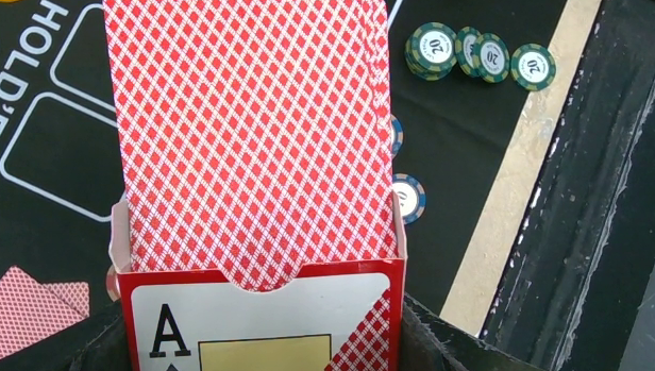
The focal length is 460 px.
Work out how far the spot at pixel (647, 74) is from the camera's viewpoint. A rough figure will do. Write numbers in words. four hundred nine millimetres
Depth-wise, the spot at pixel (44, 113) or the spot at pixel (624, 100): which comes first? the spot at pixel (44, 113)
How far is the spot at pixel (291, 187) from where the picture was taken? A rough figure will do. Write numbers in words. one hundred eight millimetres
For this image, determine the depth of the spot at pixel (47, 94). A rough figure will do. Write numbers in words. three hundred thirty-two millimetres
